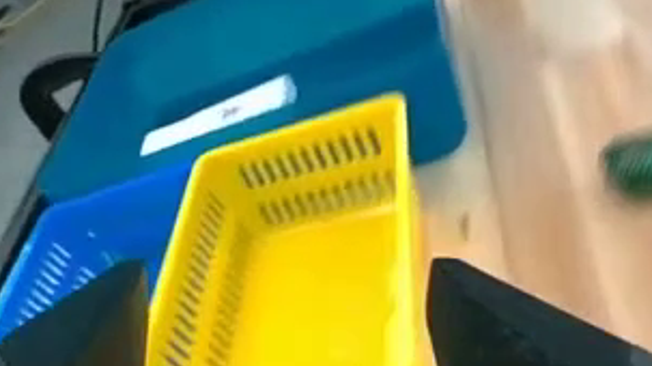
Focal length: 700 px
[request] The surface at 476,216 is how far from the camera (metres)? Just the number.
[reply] 0.338
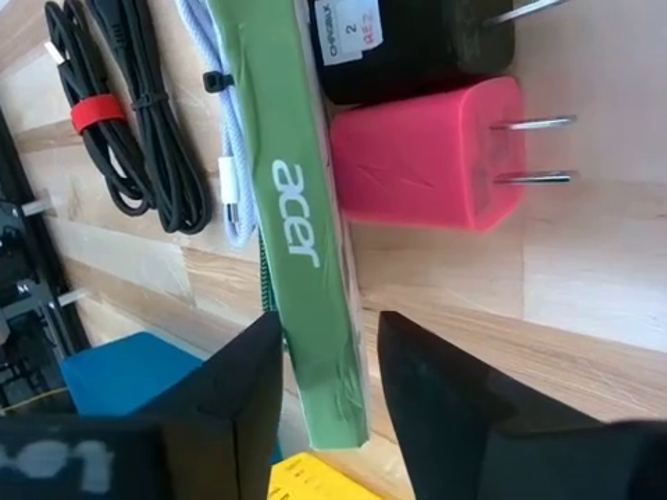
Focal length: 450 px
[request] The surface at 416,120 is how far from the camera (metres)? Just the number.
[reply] 0.106
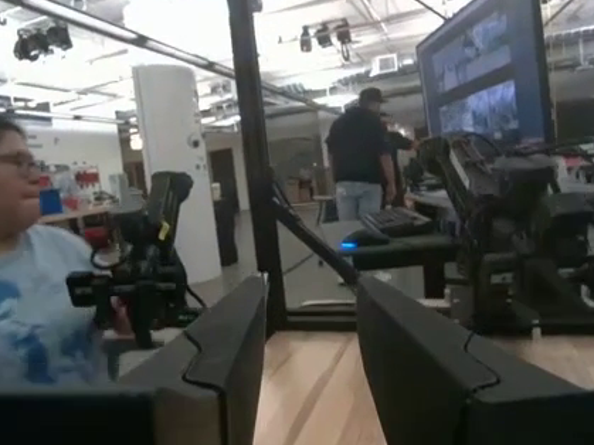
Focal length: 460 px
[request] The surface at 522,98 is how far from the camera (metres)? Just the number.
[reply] 1.064
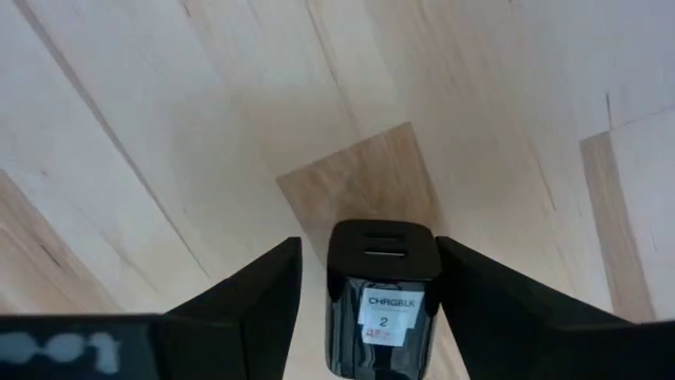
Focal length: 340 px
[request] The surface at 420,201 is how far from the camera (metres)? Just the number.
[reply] 0.111
